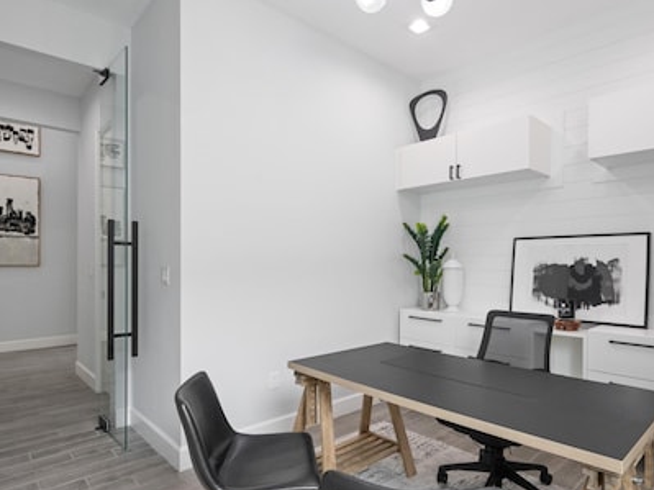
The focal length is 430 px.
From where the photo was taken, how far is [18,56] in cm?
417

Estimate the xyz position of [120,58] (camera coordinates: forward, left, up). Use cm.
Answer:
(336, 149, 136)

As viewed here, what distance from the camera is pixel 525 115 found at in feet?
11.4

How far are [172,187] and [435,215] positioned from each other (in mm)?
2500

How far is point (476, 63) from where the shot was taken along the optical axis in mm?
3935

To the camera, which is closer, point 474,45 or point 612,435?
point 612,435

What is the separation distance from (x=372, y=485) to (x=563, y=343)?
2.84 meters

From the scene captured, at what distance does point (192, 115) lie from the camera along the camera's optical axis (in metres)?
2.86

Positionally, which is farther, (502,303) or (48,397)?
(48,397)

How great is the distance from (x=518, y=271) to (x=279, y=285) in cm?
200

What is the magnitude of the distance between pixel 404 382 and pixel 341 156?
2.22 m

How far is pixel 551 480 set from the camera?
2298 mm

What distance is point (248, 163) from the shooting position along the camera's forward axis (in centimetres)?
309

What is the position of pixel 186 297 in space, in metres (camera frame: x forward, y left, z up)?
(2.80, 0.87, -0.34)

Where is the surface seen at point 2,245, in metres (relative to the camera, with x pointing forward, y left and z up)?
(6.34, 4.39, -0.02)

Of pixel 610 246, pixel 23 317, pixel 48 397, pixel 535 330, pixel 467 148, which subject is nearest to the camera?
pixel 535 330

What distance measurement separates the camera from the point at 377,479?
98.3 inches

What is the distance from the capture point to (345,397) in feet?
11.9

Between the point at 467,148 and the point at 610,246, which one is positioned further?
the point at 467,148

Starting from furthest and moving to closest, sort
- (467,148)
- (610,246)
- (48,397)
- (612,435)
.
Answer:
(48,397), (467,148), (610,246), (612,435)

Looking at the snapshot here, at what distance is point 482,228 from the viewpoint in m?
3.83

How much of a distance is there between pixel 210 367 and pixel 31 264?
503 cm

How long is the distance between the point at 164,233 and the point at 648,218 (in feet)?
11.0
